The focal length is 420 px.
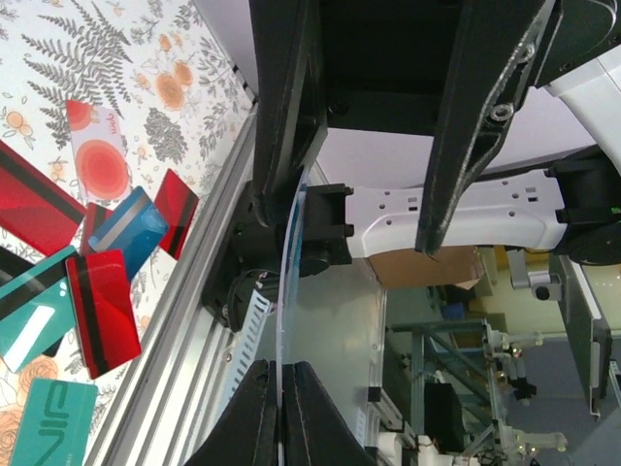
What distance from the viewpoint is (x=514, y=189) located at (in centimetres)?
40.4

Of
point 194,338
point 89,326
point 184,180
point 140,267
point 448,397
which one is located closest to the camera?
point 89,326

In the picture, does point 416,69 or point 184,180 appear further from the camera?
point 184,180

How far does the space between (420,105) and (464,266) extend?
79.0 cm

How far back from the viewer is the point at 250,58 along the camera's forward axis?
2.185 ft

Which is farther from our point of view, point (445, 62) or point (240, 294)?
point (240, 294)

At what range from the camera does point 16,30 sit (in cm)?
30.2

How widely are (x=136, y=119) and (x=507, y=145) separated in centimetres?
55.4

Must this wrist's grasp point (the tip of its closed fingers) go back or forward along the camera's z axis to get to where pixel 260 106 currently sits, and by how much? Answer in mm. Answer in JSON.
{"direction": "forward", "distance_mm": 20}

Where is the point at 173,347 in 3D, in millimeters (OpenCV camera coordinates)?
(-132, 109, 393)

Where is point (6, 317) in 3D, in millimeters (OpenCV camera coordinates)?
(-202, 57, 261)

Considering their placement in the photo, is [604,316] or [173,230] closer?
[173,230]

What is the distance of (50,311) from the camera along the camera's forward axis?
289 mm

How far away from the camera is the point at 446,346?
3597 millimetres

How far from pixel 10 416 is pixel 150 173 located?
238mm

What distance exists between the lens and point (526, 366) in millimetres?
3629

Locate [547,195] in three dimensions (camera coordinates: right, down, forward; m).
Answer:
(0.211, -0.033, 0.394)

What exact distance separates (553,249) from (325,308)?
402mm

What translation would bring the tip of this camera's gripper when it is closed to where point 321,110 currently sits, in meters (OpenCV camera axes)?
(0.010, -0.081, 0.066)

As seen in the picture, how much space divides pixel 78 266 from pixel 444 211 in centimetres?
30.1

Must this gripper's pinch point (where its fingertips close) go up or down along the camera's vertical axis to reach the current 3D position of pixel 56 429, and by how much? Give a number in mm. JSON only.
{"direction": "down", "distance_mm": 105}

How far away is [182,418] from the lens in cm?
38.7

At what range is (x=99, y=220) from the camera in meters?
0.342

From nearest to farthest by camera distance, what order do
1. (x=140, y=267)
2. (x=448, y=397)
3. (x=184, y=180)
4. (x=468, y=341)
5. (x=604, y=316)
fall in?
(x=140, y=267) → (x=184, y=180) → (x=604, y=316) → (x=448, y=397) → (x=468, y=341)

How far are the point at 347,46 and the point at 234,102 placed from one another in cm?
45.8

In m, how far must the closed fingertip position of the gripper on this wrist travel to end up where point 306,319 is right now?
0.576

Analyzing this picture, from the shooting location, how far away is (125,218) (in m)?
0.367
